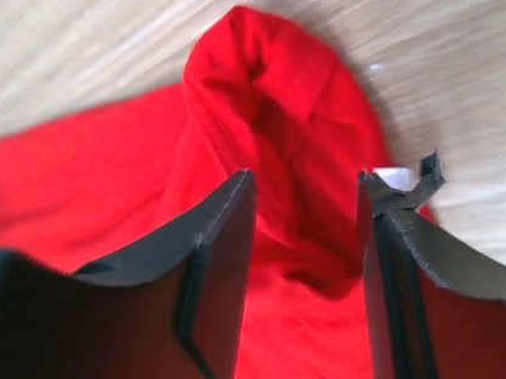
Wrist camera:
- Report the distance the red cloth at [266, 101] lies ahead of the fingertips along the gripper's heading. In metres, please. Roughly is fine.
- 0.07 metres
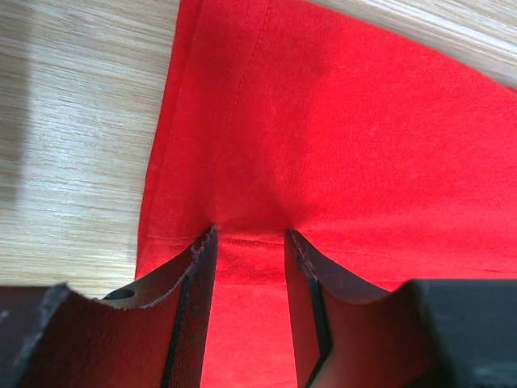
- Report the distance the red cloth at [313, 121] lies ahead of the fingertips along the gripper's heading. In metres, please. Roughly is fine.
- 0.03 metres
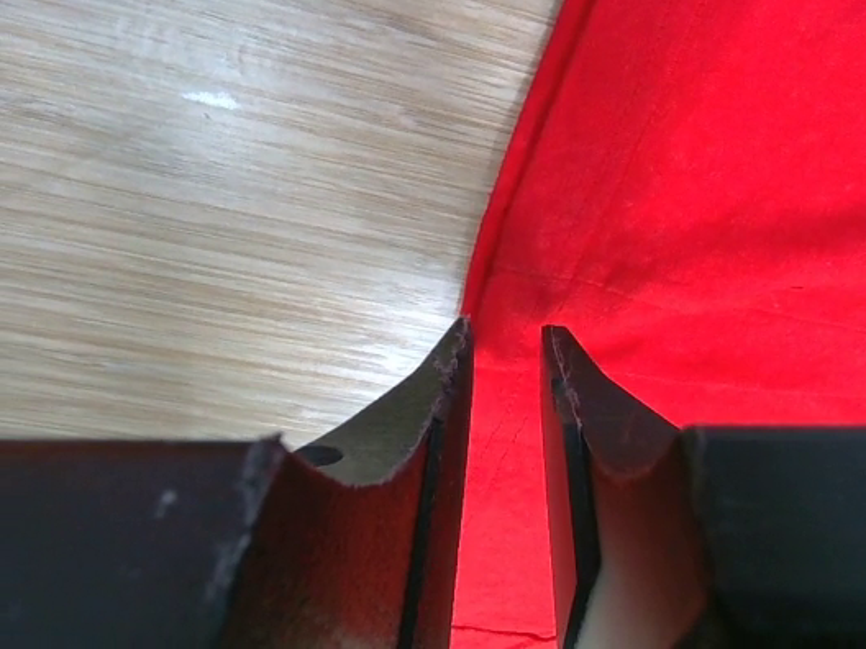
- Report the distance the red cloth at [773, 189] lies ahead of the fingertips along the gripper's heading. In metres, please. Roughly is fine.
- 0.03 metres
